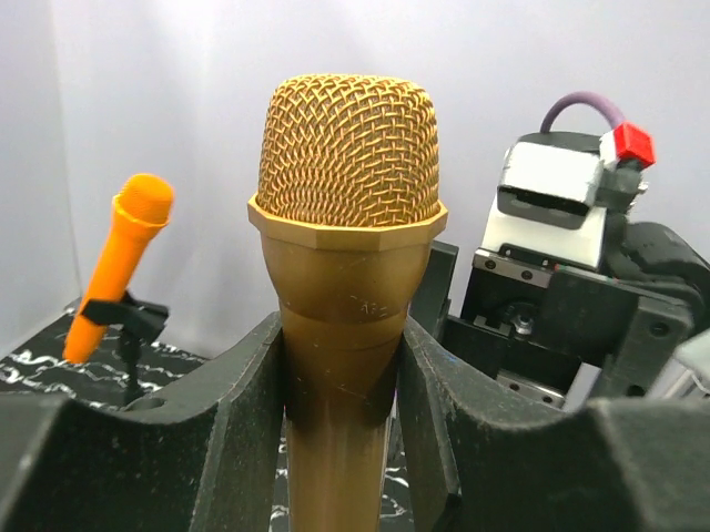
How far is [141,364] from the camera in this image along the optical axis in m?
0.740

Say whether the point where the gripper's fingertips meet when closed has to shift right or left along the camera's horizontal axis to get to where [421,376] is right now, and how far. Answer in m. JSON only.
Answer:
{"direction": "right", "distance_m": 0.017}

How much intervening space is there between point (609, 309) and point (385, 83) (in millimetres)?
182

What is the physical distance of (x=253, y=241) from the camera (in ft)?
2.242

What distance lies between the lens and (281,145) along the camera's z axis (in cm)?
9.4

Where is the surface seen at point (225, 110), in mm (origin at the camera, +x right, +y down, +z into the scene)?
(-167, -220, 597)

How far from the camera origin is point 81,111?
0.647m

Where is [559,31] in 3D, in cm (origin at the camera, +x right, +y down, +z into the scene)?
(23.2, -26.0, 46.8)

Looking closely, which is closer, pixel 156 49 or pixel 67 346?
pixel 67 346

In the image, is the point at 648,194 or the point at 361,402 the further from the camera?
the point at 648,194

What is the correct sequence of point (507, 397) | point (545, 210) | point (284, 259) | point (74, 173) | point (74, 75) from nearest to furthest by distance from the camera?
point (507, 397)
point (284, 259)
point (545, 210)
point (74, 75)
point (74, 173)

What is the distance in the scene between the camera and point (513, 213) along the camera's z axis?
0.739ft

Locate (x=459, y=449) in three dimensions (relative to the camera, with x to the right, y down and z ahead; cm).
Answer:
(1.6, 2.6, 6.2)

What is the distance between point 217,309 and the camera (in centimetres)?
76.5

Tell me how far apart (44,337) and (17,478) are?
87.4 cm

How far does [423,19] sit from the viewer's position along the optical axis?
492 mm

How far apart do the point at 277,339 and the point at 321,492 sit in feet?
0.162

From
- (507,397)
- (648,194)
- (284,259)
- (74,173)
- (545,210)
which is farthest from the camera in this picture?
(74,173)

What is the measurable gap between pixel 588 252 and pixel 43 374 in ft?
2.557

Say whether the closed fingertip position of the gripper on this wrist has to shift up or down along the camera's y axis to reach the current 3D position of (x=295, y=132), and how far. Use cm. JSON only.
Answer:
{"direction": "up", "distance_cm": 4.7}

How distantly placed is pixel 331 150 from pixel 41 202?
30.00 inches

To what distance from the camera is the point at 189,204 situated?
679 mm

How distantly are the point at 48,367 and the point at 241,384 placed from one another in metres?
0.775

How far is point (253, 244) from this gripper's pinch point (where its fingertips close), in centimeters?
55.9

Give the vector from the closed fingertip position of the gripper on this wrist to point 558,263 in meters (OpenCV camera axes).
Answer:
(0.112, -0.022, 0.076)

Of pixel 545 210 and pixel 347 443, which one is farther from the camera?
pixel 545 210

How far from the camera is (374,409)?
0.391 ft
